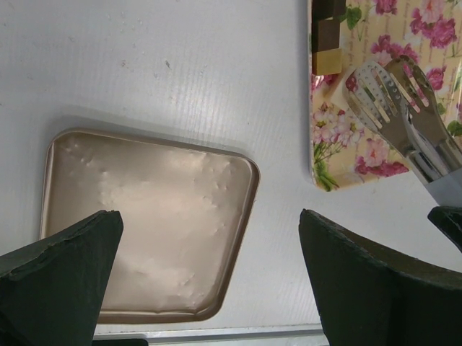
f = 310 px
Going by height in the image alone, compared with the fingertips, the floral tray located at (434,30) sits higher.
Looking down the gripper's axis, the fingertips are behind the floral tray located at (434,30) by 0.23m.
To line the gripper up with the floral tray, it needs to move 0.22m to the right.
